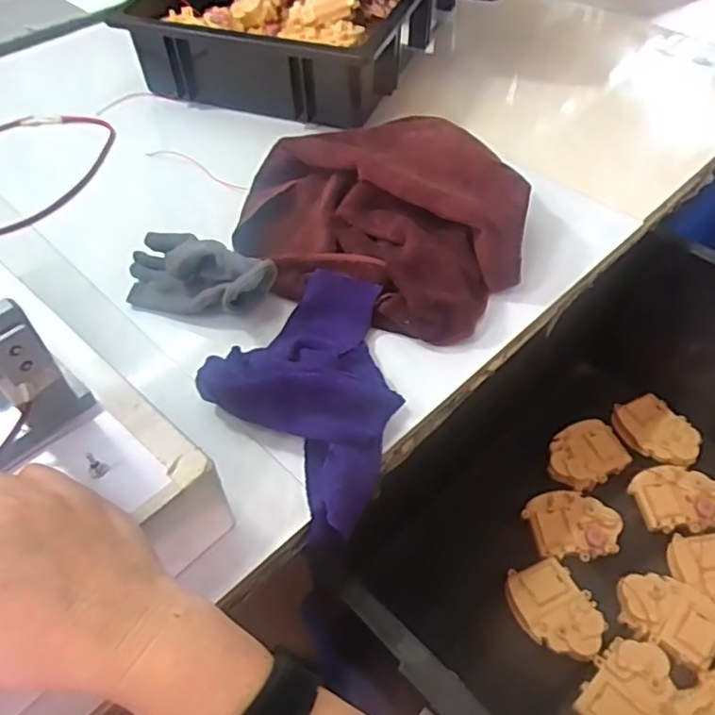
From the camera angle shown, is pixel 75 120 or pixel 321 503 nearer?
pixel 321 503

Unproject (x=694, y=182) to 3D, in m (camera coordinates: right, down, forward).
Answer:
(0.332, -0.172, 0.604)

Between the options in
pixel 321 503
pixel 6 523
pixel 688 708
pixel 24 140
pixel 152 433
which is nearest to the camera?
pixel 6 523

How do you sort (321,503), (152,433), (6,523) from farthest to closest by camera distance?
1. (321,503)
2. (152,433)
3. (6,523)

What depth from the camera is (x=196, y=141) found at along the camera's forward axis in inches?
27.63

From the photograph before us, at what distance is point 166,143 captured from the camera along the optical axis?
68.1 centimetres

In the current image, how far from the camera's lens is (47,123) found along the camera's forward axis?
0.674m

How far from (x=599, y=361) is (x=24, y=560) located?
724 mm

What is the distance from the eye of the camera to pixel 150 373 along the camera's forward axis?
456 mm

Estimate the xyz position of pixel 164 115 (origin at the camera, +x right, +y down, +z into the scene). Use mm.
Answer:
(-217, -272, 689)

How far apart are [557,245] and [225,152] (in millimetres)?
412

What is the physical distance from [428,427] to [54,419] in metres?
0.236

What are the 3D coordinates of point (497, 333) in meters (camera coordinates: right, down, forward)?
(0.108, -0.019, 0.472)

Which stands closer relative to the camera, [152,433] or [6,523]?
[6,523]

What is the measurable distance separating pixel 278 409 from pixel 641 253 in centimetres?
47.3

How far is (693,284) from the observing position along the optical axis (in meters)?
0.657

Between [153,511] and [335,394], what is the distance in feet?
0.481

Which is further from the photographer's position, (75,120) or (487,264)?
(75,120)

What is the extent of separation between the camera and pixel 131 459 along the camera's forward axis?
329mm

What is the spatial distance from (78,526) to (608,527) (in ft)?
1.808

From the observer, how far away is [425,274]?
1.499 ft

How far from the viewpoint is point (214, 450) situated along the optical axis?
413 mm

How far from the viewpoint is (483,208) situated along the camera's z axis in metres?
0.479
